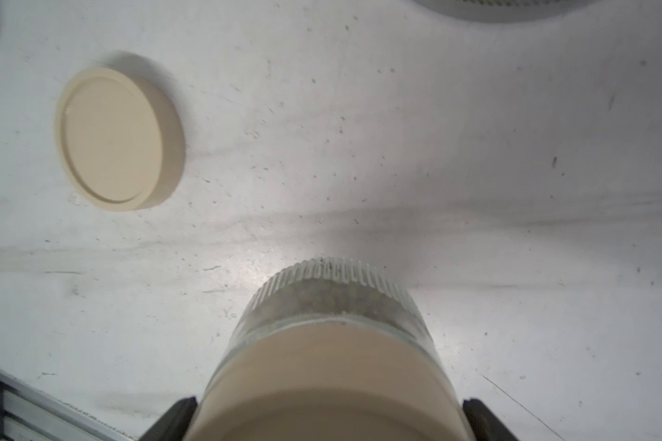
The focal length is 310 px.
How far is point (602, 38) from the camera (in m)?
0.14
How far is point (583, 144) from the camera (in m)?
0.15
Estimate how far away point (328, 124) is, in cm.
17.4
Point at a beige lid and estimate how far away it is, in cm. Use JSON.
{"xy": [117, 123], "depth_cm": 18.6}
